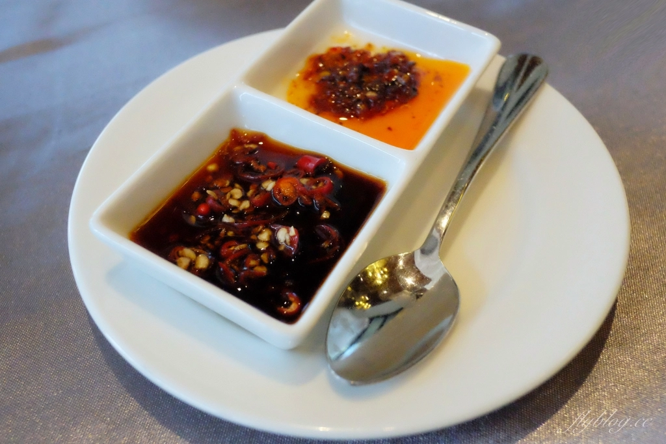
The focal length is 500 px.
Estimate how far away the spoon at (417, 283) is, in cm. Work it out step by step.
Edge pixels: (546, 64), (333, 370)
Actual size parallel to the image plane ≈ 11.7 cm
Size in pixels = √((546 - 333)² + (370 - 64)²) = 373 px
Distance from the camera = focal length × actual size / size in pixels = 500 × 11.7 / 373 = 15.7 cm
